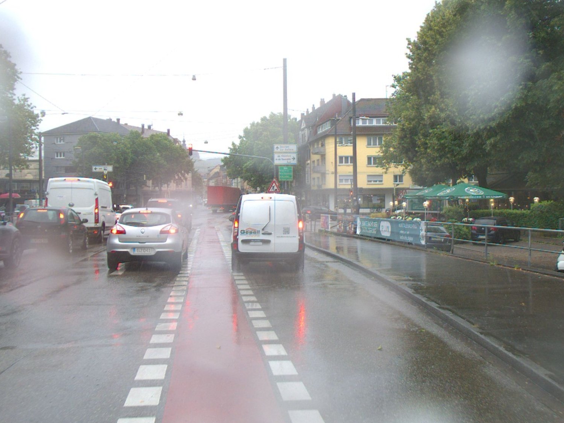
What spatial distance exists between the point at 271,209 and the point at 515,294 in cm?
601

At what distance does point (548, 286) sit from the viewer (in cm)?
1013

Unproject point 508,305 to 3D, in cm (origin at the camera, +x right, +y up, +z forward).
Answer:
(323, -128, 857)

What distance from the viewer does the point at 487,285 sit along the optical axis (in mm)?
10727

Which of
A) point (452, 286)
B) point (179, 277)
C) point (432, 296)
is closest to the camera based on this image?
point (432, 296)

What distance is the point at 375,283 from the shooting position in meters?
12.1

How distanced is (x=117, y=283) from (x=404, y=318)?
20.4 feet

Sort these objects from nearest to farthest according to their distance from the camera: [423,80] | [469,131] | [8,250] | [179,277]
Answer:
[179,277]
[8,250]
[469,131]
[423,80]

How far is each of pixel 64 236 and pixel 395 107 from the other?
53.7m

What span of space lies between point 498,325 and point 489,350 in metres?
0.71

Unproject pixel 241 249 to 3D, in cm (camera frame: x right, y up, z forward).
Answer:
(-92, -83, 1385)

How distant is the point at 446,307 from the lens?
8563 millimetres

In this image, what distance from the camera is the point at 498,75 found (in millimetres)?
21434

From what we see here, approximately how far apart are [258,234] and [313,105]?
32.4 m

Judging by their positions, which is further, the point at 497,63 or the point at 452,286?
the point at 497,63

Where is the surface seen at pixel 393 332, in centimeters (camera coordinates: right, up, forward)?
(138, -142, 752)

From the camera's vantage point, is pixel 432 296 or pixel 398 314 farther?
pixel 432 296

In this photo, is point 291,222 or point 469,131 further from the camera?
point 469,131

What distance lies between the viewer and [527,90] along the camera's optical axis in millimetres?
20026

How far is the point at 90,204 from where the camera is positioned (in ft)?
78.3

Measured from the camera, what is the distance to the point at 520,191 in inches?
2072

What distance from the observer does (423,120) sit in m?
49.0

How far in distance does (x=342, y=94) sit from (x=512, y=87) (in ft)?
80.8
